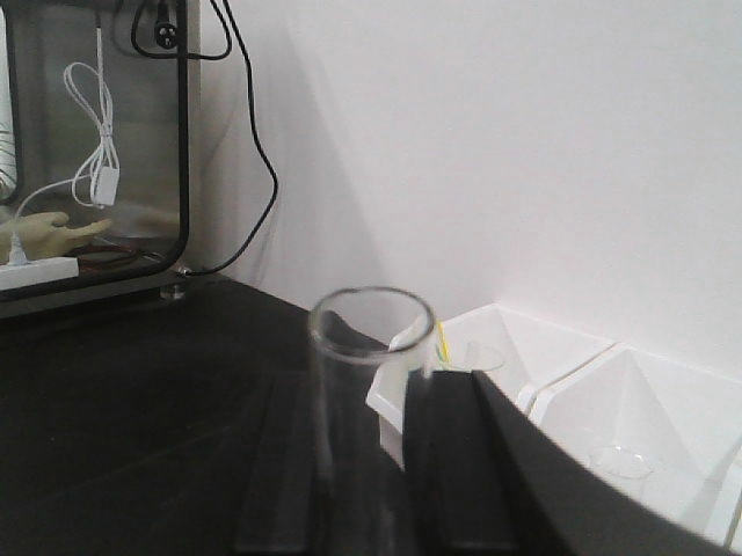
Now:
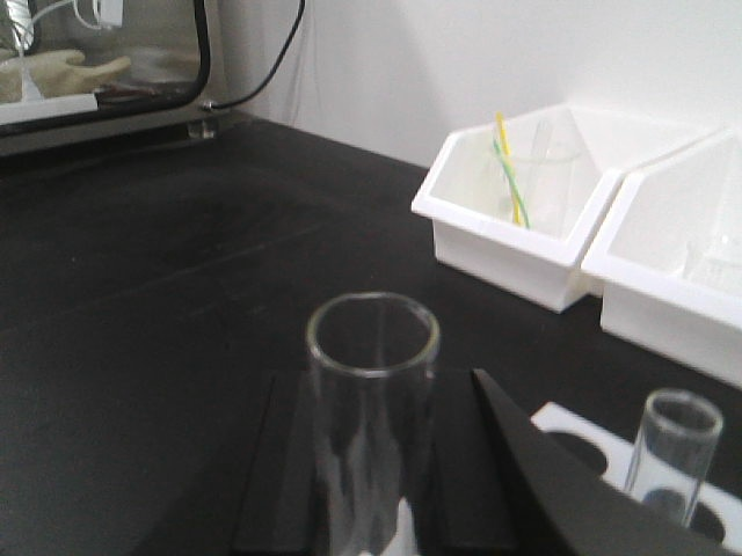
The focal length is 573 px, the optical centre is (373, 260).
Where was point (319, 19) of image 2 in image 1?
[289, 204]
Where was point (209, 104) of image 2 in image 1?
[183, 271]
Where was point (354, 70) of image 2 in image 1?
[318, 249]
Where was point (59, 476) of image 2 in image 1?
out of view
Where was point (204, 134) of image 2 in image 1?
[175, 295]
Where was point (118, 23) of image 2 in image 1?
[110, 204]
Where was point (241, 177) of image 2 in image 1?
[210, 346]
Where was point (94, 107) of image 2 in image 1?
[75, 273]
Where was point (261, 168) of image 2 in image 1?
[228, 336]
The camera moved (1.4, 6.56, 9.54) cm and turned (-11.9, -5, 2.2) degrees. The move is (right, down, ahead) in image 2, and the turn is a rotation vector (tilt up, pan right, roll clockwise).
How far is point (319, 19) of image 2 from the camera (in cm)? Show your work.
Same point in image 1: (289, 204)
Lens distortion: small
With the camera's turn undone = (289, 204) rotated by (11.9, 5, -2.2) degrees = (333, 83)
Parallax in y = 83 − 19 = 64 px
Pixels from centre = 83 − 260 = -177 px
Depth = (focal length × move down − pixels from centre × move ahead) / parallax = (573 × 6.56 − (-177) × 9.54) / 64 = (3758.88 − (-1688.58)) / 64 = 5447.46 / 64 = 85.1 cm
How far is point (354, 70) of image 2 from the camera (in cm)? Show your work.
Same point in image 1: (318, 249)
Lens distortion: small
With the camera's turn undone = (318, 249) rotated by (11.9, 5, -2.2) degrees = (365, 129)
Parallax in y = 129 − 70 = 59 px
Pixels from centre = 129 − 260 = -131 px
Depth = (focal length × move down − pixels from centre × move ahead) / parallax = (573 × 6.56 − (-131) × 9.54) / 59 = (3758.88 − (-1249.74)) / 59 = 5008.62 / 59 = 84.9 cm
